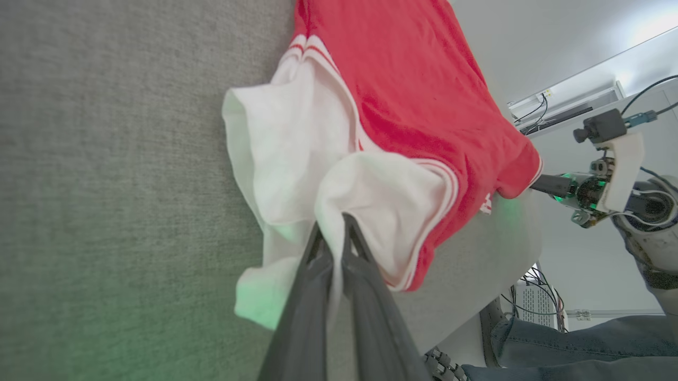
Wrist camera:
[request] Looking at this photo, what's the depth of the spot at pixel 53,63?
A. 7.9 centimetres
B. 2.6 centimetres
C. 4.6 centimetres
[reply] A
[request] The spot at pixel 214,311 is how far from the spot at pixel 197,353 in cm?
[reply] 1.6 centimetres
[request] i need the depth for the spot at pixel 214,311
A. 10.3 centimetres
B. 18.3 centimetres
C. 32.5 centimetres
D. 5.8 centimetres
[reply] A
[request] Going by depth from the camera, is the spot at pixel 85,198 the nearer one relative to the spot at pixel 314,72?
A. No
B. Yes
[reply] B
